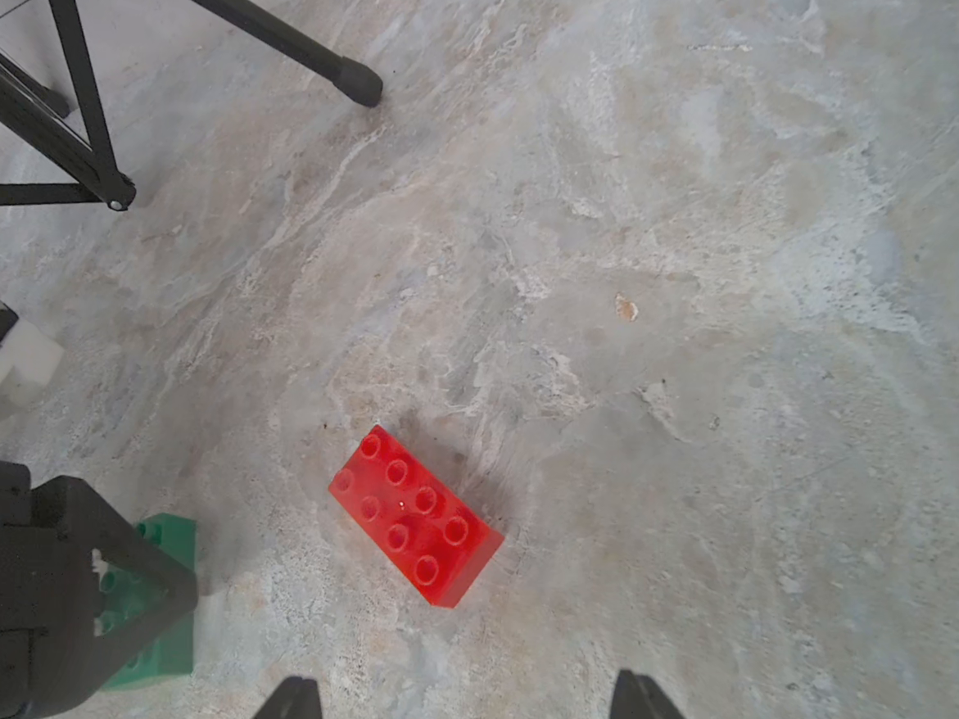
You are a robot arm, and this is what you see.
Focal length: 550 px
<question>teleop here, will the glossy red brick fit between the pads at 0.055 m open?</question>
<answer>Yes.</answer>
<question>Longest visible extent of the glossy red brick?</question>
<answer>0.065 m.</answer>
<question>How far into the scene is the glossy red brick, counting from the camera?</question>
<answer>0.198 m.</answer>
